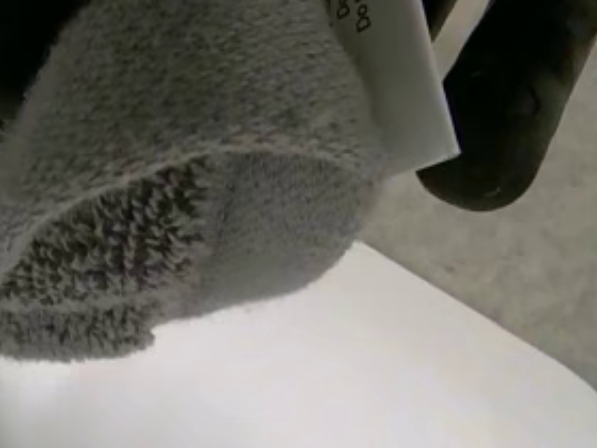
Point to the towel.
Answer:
[180,139]

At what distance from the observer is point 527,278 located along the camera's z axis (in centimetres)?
70.2

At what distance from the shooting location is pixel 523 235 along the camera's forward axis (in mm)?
694

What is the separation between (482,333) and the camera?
675 millimetres

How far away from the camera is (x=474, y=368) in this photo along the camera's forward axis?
0.595 metres

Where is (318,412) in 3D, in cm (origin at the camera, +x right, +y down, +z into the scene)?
(0.9, 9.2, 41.4)

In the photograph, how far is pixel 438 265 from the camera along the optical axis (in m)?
0.709

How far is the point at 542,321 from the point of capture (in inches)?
27.91

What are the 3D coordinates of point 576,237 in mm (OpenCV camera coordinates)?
(218, 11, 688)

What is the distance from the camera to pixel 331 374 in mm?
460

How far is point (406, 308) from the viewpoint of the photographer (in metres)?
0.628

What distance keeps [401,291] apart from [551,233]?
0.134 m
